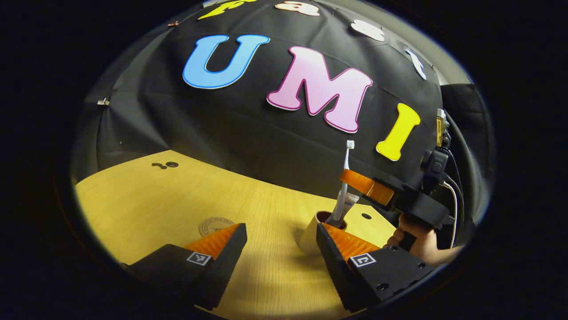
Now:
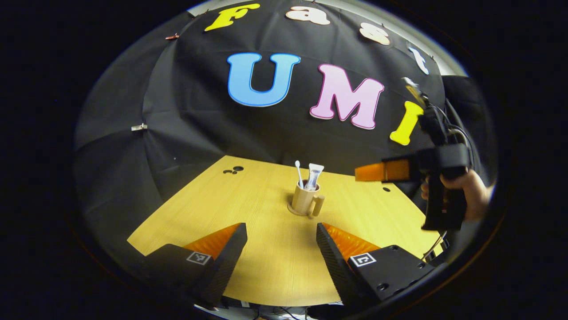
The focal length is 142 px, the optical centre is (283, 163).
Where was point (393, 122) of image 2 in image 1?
[382, 129]
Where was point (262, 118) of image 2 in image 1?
[208, 105]
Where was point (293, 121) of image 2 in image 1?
[245, 110]
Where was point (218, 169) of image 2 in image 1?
[149, 161]
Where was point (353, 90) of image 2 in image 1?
[331, 78]
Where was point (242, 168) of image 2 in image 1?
[177, 164]
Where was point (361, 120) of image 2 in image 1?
[339, 119]
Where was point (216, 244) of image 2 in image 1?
on the gripper
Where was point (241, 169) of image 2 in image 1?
[175, 166]
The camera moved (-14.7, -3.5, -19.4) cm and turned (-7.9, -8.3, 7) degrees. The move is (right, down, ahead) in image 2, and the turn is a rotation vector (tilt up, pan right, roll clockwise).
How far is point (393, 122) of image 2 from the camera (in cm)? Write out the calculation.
Same point in image 1: (382, 129)
Lens distortion: too large to triangulate
Estimated depth: about 58.6 cm
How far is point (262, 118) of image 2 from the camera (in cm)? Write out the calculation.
Same point in image 1: (208, 105)
Lens distortion: too large to triangulate
Estimated depth: about 63.5 cm
